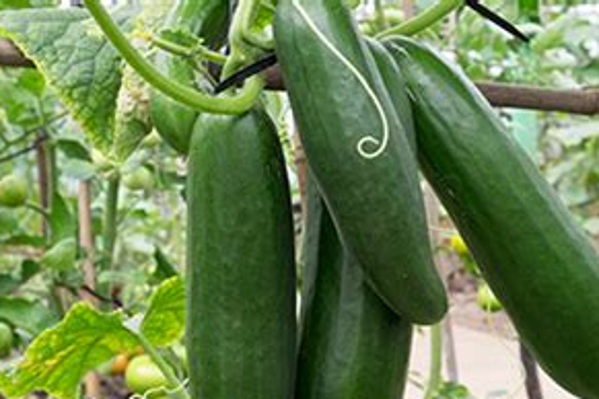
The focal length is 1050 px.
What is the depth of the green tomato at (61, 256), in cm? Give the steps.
Edges: (41, 256), (76, 256)
Real span ≈ 5.6 cm
Span in pixels = 76 - 41 = 35 px
Distance = focal length · real span / span in pixels = 1050 · 5.6 / 35 = 168.0 cm
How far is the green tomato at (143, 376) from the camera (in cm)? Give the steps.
Edges: (123, 379), (167, 379)
Real span ≈ 6.4 cm
Span in pixels = 167 - 123 = 44 px
Distance = focal length · real span / span in pixels = 1050 · 6.4 / 44 = 152.7 cm
